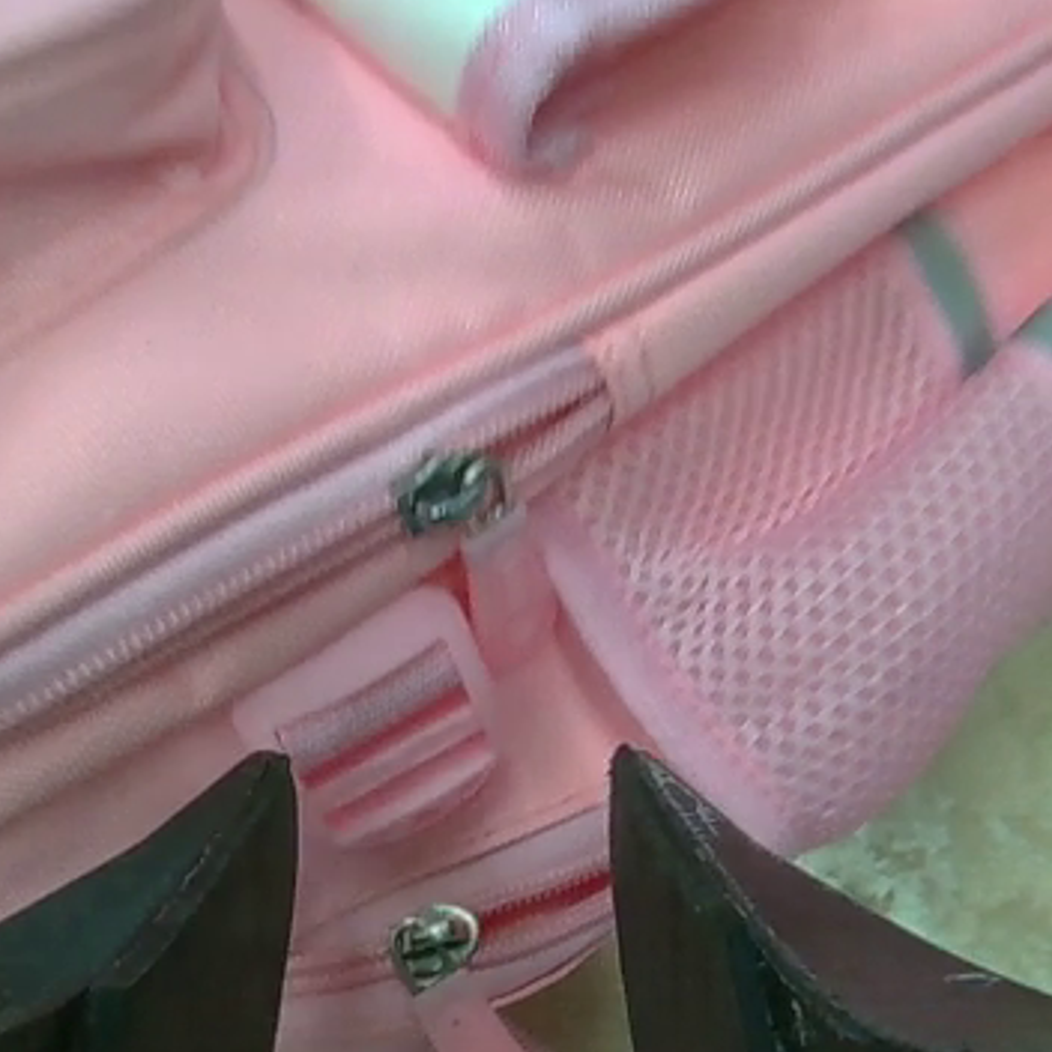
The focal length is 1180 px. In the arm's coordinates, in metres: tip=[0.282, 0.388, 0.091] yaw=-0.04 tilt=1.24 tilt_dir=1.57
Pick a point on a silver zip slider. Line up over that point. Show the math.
Silver zip slider: at (431, 945)
Spot straight below the gripper: (450, 778)
Offset right in the picture: about -0.005 m
Offset up in the picture: about -0.018 m
Picture right, in the arm's axes = (cos(yaw), sin(yaw)) = (cos(-0.04), sin(-0.04)) = (0.999, -0.040)
Picture up, in the arm's axes = (-sin(yaw), cos(yaw)) = (0.040, 0.999)
Move = offset right * picture right + offset up * picture up = -0.005 * (0.999, -0.040) + (-0.018) * (0.040, 0.999) = (-0.006, -0.018) m
New position = tip + move = (0.282, 0.388) + (-0.006, -0.018) = (0.276, 0.370) m
Distance to move = sqrt((-0.006)^2 + (-0.018)^2) = 0.019 m
Lined up to begin with (within 0.02 m)? 0.019 < 0.02, so yes
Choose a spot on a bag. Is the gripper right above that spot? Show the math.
Bag: at (94, 363)
Spot straight below the gripper: (450, 778)
Offset right in the picture: about -0.037 m
Offset up in the picture: about 0.042 m
Picture right, in the arm's axes = (cos(yaw), sin(yaw)) = (cos(-0.04), sin(-0.04)) = (0.999, -0.040)
Picture up, in the arm's axes = (-sin(yaw), cos(yaw)) = (0.040, 0.999)
Move = offset right * picture right + offset up * picture up = -0.037 * (0.999, -0.040) + 0.042 * (0.040, 0.999) = (-0.035, 0.043) m
New position = tip + move = (0.282, 0.388) + (-0.035, 0.043) = (0.247, 0.431) m
Distance to move = sqrt((-0.035)^2 + 0.043^2) = 0.055 m
Lined up (within 0.02 m)? 0.055 >= 0.02, so no
